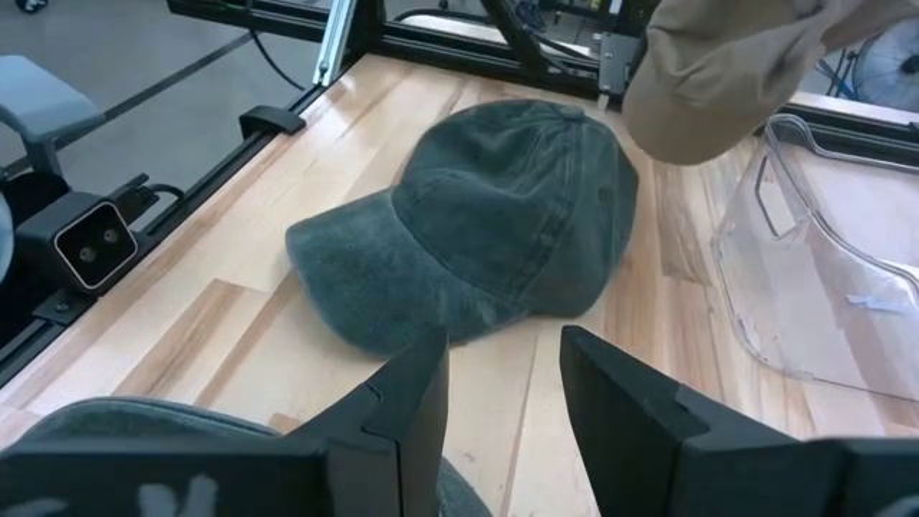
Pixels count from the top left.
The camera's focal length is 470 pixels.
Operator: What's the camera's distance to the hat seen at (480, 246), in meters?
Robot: 0.288 meters.
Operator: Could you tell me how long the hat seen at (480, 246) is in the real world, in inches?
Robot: 9.6 inches.
